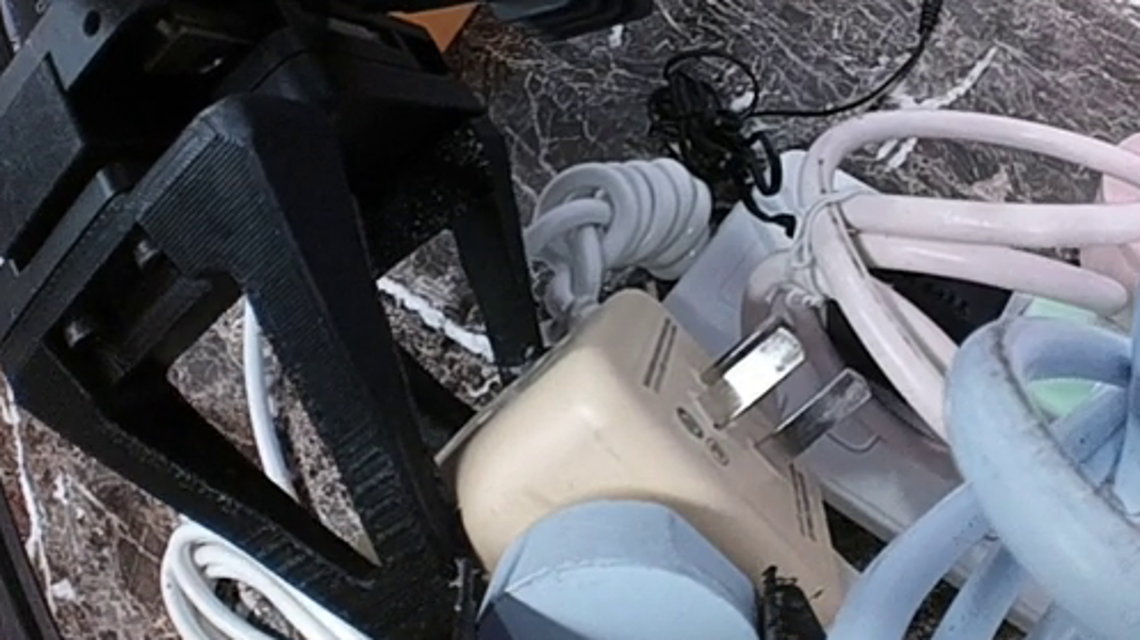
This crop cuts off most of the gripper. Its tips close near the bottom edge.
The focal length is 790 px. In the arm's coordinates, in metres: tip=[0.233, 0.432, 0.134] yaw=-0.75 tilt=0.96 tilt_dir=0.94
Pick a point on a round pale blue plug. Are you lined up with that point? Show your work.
Round pale blue plug: at (622, 638)
Going straight down, the gripper lands at: (646, 624)
Offset right in the picture: about -0.001 m
Offset up in the picture: about -0.002 m
Picture right, in the arm's axes = (cos(yaw), sin(yaw)) = (cos(-0.75), sin(-0.75)) = (0.732, -0.682)
Picture up, in the arm's axes = (-sin(yaw), cos(yaw)) = (0.682, 0.732)
Move = offset right * picture right + offset up * picture up = -0.001 * (0.732, -0.682) + (-0.002) * (0.682, 0.732) = (-0.002, -0.001) m
Goal = tip + move = (0.233, 0.432) + (-0.002, -0.001) = (0.231, 0.431) m
Distance to move = sqrt((-0.002)^2 + (-0.001)^2) = 0.002 m
Lined up (within 0.02 m)? 0.002 < 0.02, so yes
